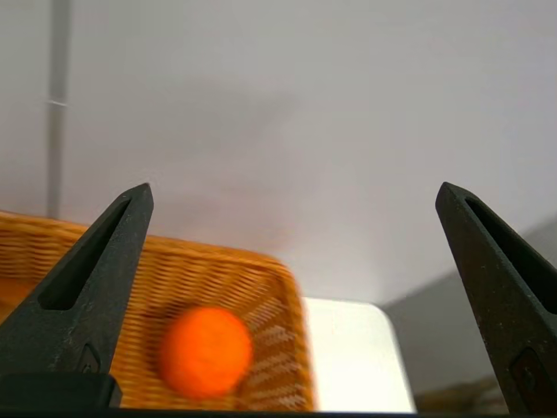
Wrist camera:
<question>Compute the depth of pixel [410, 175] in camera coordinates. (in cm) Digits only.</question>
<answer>29.7</answer>
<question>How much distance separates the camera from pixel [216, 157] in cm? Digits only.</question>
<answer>25.1</answer>
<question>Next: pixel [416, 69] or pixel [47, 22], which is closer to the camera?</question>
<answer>pixel [47, 22]</answer>
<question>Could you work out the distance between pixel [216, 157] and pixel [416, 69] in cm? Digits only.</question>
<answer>13.2</answer>
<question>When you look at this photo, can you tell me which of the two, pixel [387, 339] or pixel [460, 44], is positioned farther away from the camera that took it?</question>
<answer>pixel [387, 339]</answer>
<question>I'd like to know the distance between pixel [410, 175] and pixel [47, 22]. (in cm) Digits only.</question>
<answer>25.2</answer>
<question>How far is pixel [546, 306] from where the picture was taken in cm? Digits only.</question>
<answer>8.2</answer>
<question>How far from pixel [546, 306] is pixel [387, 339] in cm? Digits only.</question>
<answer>43.2</answer>
